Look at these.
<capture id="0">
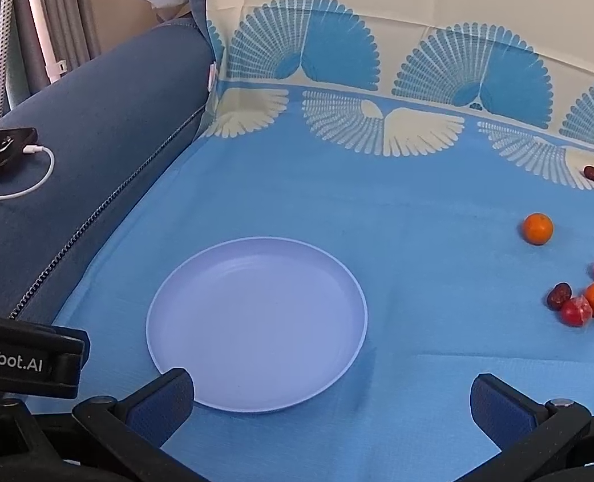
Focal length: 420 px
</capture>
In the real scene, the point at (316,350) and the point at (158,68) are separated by 0.495 m, point to point.
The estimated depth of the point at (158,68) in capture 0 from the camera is 0.604 m.
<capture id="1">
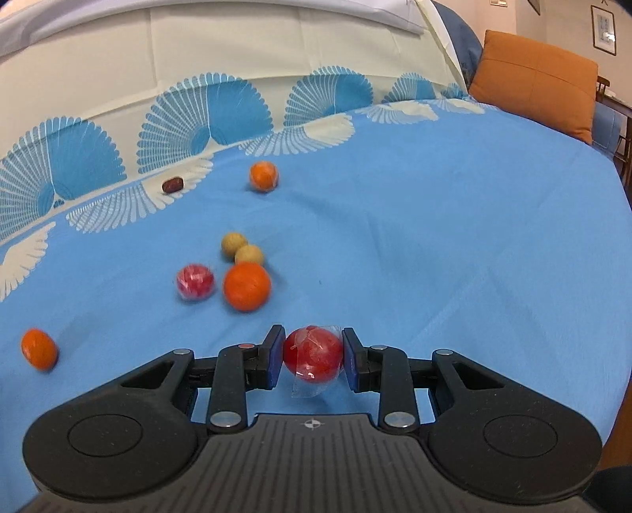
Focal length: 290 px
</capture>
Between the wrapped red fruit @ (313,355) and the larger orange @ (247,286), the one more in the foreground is the wrapped red fruit.
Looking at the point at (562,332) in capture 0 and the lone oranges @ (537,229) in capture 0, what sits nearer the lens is the point at (562,332) in capture 0.
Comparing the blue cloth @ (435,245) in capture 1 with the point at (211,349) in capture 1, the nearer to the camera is the point at (211,349) in capture 1.
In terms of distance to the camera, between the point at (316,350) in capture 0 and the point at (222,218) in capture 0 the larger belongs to the point at (222,218) in capture 0.
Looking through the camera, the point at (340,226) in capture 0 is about 0.504 m away.
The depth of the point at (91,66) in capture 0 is 0.560 m.
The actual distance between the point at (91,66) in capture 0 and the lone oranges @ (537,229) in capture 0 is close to 0.660 m.
